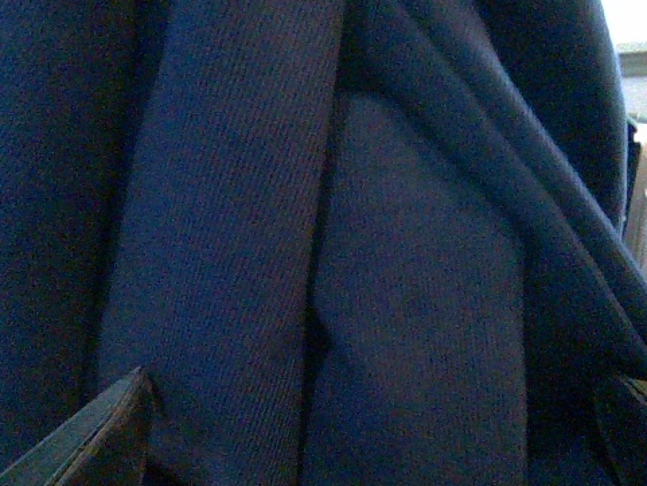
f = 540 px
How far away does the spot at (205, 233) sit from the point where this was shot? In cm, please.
~8.7 centimetres.

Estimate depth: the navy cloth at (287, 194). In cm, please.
~8.7 centimetres.

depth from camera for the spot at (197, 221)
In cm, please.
~8.7 centimetres.

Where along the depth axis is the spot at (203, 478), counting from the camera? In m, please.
~0.096 metres.

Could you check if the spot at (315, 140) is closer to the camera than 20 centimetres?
Yep.

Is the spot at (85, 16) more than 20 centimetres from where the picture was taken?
Nope.

